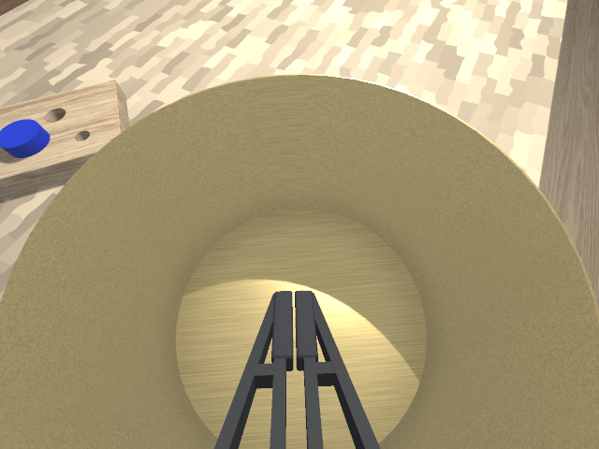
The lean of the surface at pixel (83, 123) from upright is 90°.
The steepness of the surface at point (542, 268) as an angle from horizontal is 88°.
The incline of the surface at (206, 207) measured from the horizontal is 83°.
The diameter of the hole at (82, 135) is 1.7 cm.
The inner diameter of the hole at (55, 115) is 2.6 cm.
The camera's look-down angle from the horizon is 61°.
